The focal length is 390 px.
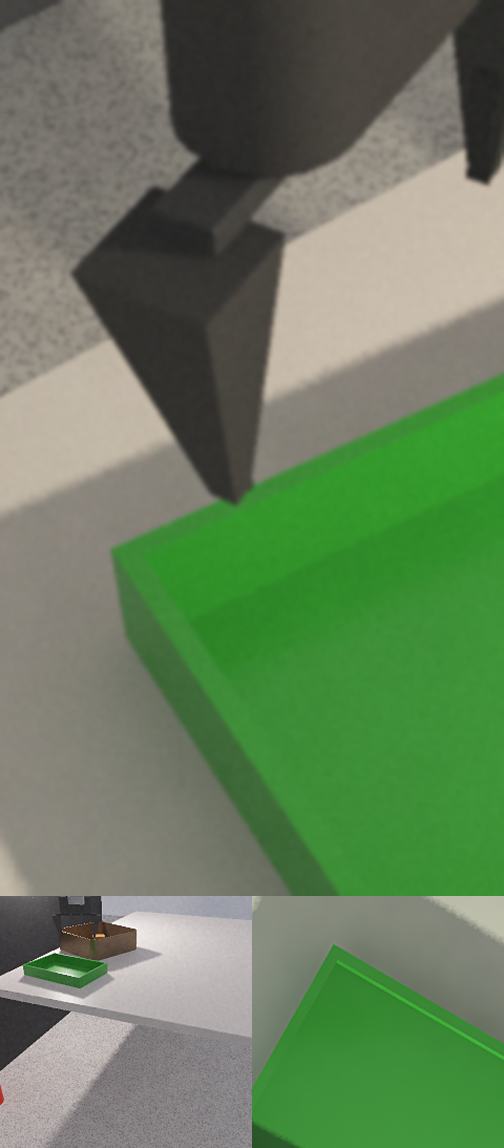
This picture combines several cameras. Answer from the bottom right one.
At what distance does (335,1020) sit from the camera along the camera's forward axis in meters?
0.26

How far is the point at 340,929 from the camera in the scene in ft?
0.85

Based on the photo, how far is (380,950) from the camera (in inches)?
10.43

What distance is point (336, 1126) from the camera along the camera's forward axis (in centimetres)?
27.1

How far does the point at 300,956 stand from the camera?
0.26 meters
